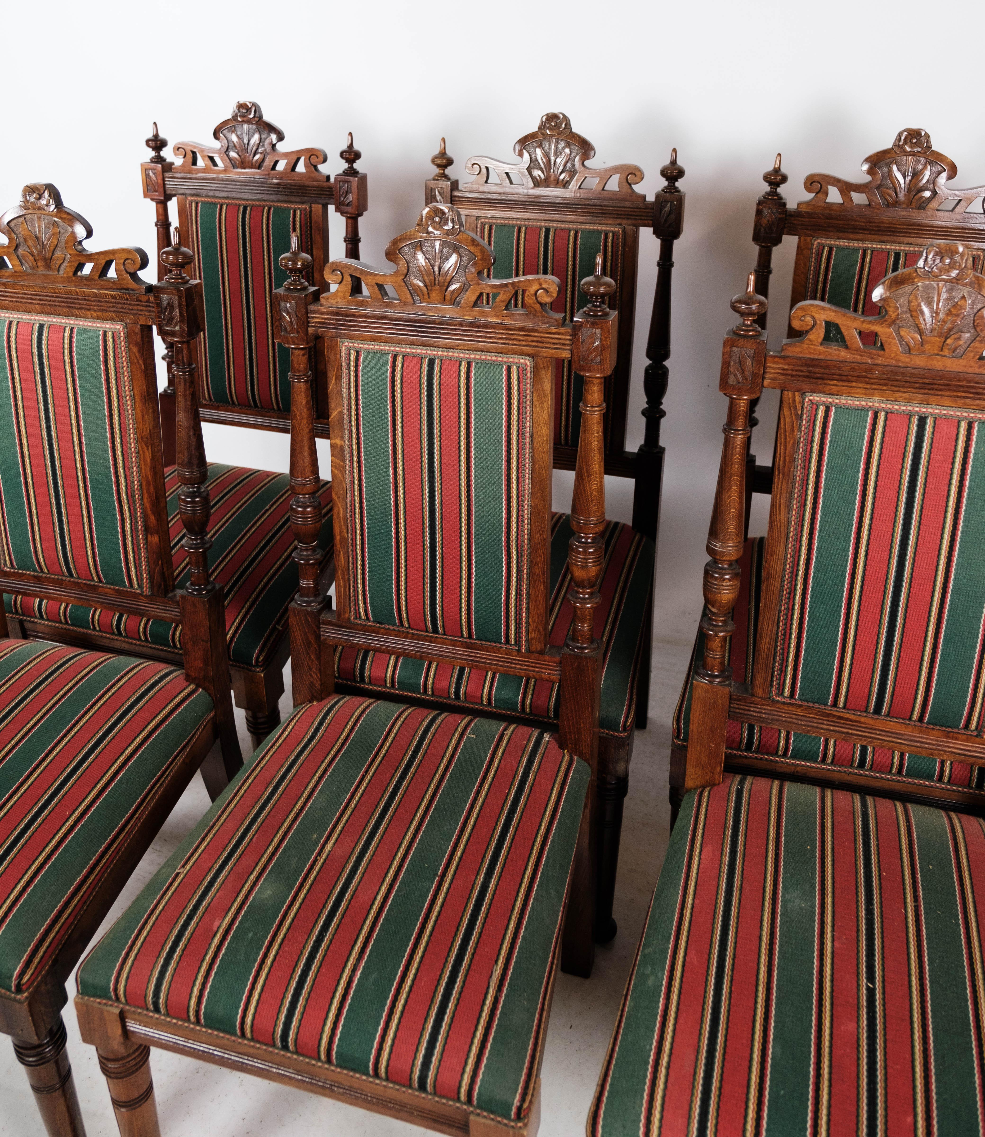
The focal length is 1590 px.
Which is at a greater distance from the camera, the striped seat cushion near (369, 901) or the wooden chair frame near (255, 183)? The wooden chair frame.
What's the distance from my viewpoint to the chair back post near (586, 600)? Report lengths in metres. ~1.680 m.
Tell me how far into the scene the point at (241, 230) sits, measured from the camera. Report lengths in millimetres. ~2250 mm.
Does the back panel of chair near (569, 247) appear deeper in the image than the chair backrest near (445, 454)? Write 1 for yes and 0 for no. 1
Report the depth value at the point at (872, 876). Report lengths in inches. ~60.9 in.
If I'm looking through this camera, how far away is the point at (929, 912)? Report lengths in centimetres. ~151.4 cm.
